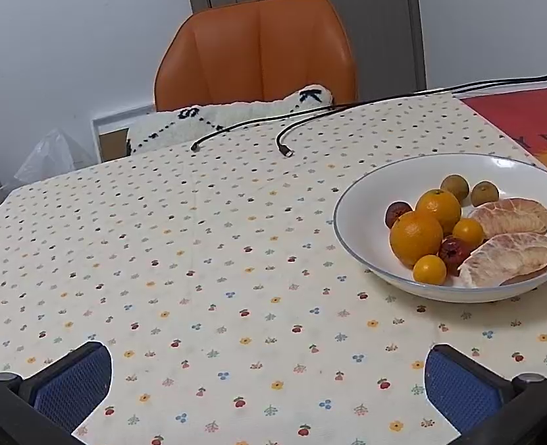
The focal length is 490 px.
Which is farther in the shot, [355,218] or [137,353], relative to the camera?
[355,218]

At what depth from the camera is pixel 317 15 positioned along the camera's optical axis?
1.017 meters

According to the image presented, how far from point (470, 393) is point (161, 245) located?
410 millimetres

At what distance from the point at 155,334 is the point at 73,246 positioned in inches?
8.09

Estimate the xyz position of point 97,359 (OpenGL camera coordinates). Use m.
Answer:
(-0.046, -0.035, -0.118)

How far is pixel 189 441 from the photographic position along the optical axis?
273 mm

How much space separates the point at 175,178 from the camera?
24.48 inches

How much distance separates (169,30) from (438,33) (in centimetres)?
103.3

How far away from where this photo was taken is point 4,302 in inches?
17.28

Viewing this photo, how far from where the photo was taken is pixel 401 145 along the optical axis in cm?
58.7

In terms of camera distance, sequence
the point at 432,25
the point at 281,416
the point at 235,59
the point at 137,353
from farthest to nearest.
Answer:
the point at 432,25 > the point at 235,59 > the point at 137,353 > the point at 281,416

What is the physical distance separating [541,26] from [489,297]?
1105 mm

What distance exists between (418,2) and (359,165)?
62.13 inches

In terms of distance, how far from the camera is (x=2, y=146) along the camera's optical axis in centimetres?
187.9

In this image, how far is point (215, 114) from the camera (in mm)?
1062

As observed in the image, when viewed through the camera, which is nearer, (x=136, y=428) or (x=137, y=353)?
(x=136, y=428)

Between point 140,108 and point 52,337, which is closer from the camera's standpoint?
point 52,337

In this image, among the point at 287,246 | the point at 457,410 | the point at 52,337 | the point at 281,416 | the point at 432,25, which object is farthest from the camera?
the point at 432,25

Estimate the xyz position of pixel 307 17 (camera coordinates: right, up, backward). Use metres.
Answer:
(0.076, 0.456, -1.031)

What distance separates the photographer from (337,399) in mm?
284

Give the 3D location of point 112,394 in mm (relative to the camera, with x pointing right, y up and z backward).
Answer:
(-112, -119, -315)

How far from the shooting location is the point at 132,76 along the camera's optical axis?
1.841 meters

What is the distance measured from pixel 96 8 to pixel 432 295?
1808 millimetres
